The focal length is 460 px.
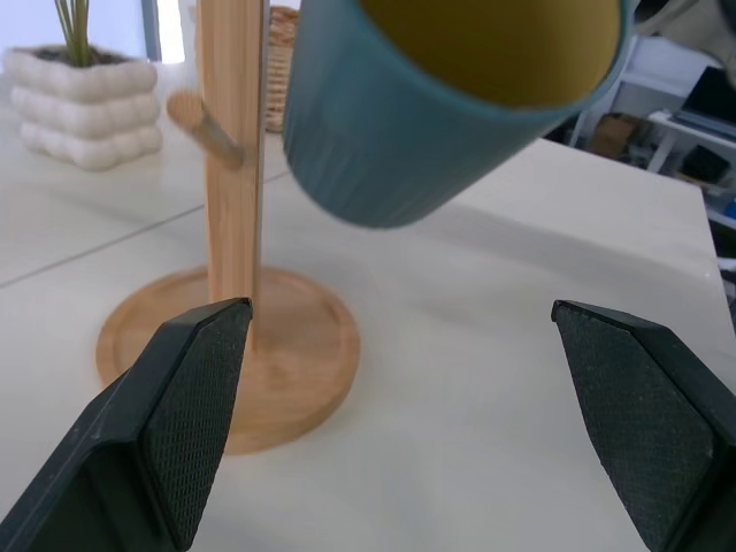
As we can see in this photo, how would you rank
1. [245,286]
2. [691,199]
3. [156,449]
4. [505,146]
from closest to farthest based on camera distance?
1. [156,449]
2. [505,146]
3. [245,286]
4. [691,199]

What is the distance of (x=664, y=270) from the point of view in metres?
0.399

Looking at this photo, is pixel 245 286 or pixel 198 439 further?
pixel 245 286

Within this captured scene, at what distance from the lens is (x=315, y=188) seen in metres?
0.148

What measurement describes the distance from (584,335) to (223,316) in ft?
0.231

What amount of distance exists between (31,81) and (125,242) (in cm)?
17.1

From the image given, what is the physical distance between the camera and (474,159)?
0.110m

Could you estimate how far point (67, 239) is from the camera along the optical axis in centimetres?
30.5

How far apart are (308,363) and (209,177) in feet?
0.356

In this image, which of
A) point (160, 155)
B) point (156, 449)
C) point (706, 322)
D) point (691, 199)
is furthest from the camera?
point (691, 199)

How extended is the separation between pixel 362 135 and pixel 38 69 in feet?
1.235

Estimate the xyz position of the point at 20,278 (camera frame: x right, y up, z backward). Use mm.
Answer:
(-208, -1, -267)

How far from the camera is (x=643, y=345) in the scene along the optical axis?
75mm

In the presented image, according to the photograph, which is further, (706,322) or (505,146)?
(706,322)

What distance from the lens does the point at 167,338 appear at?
0.075 meters

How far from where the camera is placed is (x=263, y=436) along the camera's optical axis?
0.201 meters

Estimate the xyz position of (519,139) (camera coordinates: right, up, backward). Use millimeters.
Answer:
(34, 31, -102)

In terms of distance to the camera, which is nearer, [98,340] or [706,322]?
[98,340]

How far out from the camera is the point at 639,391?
7.4 cm

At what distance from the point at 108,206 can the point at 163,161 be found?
0.327ft

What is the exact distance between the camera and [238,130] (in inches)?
6.53

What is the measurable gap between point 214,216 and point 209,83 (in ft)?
0.165

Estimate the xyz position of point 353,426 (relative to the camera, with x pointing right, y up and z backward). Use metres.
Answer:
(-0.007, -0.072, -0.219)
